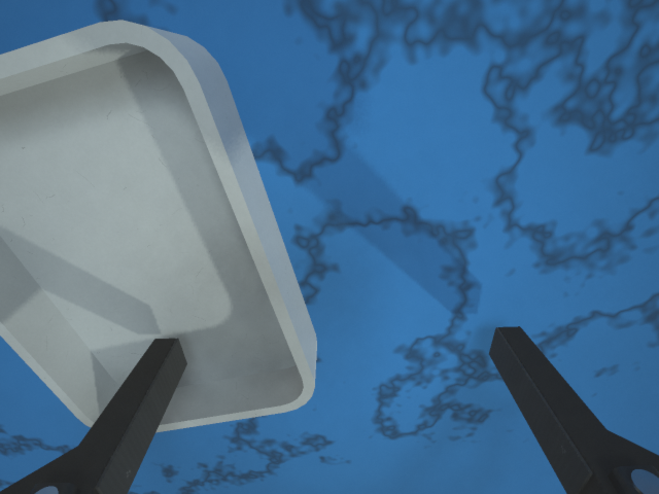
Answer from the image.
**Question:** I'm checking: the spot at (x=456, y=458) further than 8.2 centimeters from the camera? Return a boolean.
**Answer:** True

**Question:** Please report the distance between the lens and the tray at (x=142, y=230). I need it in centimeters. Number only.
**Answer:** 7.9

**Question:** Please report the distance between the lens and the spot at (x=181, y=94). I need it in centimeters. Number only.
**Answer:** 6.5

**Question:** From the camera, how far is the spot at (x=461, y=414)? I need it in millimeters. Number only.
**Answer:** 114

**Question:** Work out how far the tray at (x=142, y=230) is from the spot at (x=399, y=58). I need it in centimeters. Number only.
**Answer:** 6.8

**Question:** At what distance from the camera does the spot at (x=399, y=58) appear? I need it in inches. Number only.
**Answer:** 2.5

